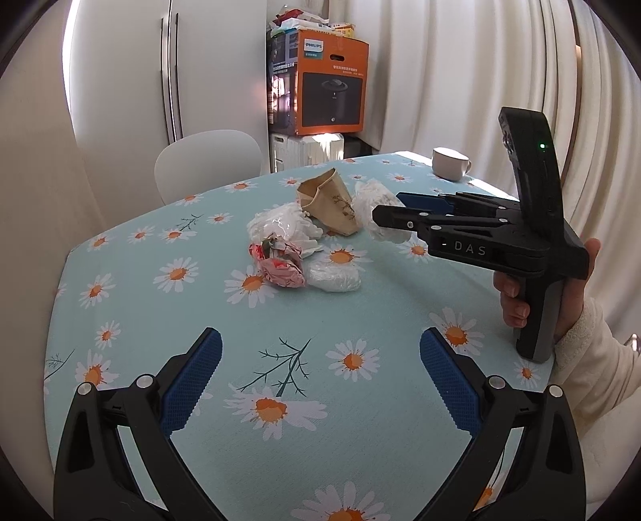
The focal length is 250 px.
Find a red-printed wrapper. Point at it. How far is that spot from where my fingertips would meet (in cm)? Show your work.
Where the fingertips would meet: at (319, 325), depth ≈ 13.1 cm
Red-printed wrapper: at (277, 257), depth ≈ 23.3 cm
Forward = object depth − fingertip depth = 23.3 − 13.1 = 10.2 cm
Right of the fingertips ≈ -4.0 cm
Down from the fingertips ≈ -3.8 cm
Distance = √(forward² + right² + down²) = √(10.2² + (-4.0)² + (-3.8)²) = 11.6 cm
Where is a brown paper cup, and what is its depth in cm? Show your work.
Pixel: (323, 196)
Edge pixels: (315, 177), (340, 234)
Apparent size = √((340 − 315)² + (234 − 177)²) = 62 px
Real size ≈ 8.2 cm
Distance = focal length × real size / apparent size = 250 × 8.2 / 62 = 33.1 cm
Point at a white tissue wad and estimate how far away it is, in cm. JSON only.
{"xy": [372, 194], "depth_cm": 22.4}
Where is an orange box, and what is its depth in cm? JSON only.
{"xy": [317, 71], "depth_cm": 87.5}
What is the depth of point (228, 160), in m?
0.79
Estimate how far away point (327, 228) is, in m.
0.34
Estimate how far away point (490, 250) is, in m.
0.12
